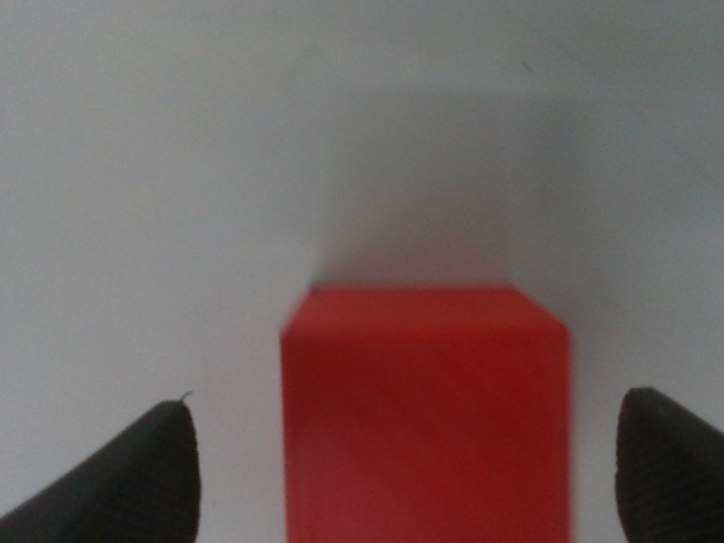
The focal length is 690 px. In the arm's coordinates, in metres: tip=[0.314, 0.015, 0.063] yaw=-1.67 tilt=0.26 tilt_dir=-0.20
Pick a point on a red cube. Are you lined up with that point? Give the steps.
Red cube: at (425, 415)
Spot straight below the gripper: (412, 439)
Gap right in the image ≈ 0.003 m
Gap up in the image ≈ 0.004 m
Image right, in the arm's axes = (cos(yaw), sin(yaw)) = (cos(-1.67), sin(-1.67)) = (-0.099, -0.995)
Image up, in the arm's axes = (-sin(yaw), cos(yaw)) = (0.995, -0.099)
Move = gap right * image right + gap up * image up = 0.003 * (-0.099, -0.995) + 0.004 * (0.995, -0.099) = (0.004, -0.003) m
Goal = tip + move = (0.314, 0.015) + (0.004, -0.003) = (0.318, 0.012) m
Distance to move = sqrt(0.004^2 + (-0.003)^2) = 0.005 m
Lined up (within 0.02 m)? 0.005 < 0.02, so yes
